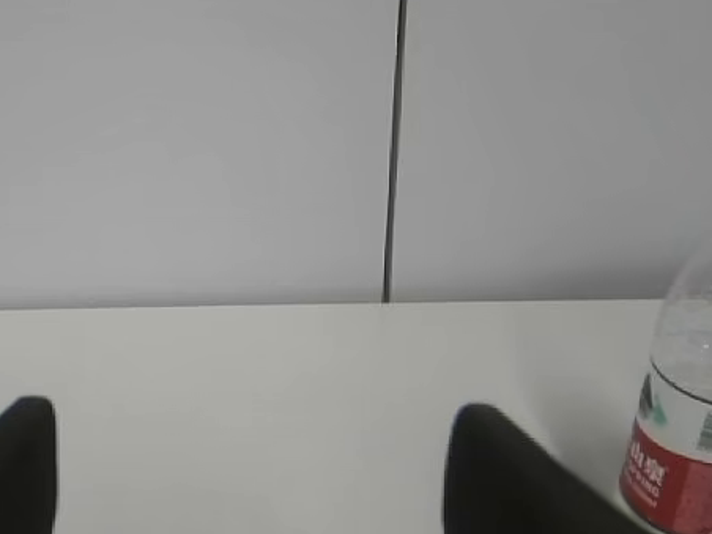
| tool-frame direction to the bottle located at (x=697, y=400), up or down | down |
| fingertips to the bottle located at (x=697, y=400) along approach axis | 22.2 centimeters |
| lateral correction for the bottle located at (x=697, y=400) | 21.3 centimeters right |
